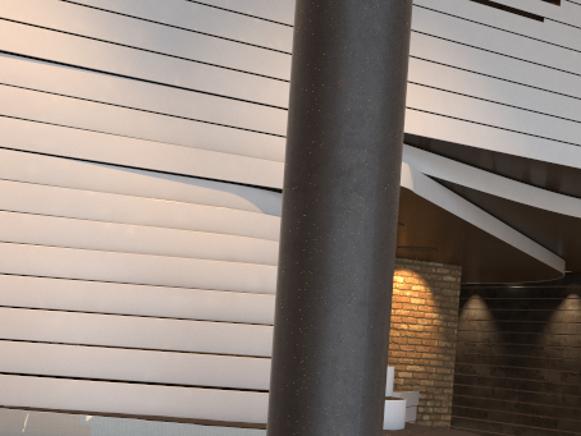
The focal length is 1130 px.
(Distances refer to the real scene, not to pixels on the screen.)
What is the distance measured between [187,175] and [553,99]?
3.20 meters

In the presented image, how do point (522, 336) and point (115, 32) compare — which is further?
point (522, 336)

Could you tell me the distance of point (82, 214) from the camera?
21.9 feet

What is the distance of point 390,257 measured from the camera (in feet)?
11.7

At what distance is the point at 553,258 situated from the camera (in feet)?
45.5

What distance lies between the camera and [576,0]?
9002 millimetres

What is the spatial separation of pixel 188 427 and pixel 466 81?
3851 millimetres

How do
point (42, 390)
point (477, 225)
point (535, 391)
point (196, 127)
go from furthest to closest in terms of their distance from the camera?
point (535, 391), point (477, 225), point (196, 127), point (42, 390)

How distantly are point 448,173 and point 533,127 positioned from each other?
28.6 inches

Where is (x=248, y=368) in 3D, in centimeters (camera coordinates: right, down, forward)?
(-23, 82, 607)

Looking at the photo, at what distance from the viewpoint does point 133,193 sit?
6.94 m

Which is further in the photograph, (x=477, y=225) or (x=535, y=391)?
(x=535, y=391)

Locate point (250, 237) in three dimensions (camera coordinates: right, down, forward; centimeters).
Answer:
(-25, 12, 714)

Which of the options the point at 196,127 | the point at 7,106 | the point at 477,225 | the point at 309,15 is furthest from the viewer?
the point at 477,225

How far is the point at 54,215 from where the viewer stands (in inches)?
260

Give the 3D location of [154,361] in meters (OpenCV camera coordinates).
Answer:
(-0.74, 0.77, 6.09)

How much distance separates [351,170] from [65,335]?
123 inches

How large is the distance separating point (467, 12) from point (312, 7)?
5.03m

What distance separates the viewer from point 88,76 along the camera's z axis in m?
6.89

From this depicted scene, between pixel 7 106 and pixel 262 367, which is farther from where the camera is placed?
pixel 7 106

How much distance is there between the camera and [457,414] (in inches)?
727

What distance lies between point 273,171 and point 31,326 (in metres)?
1.99

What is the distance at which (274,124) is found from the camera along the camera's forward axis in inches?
296
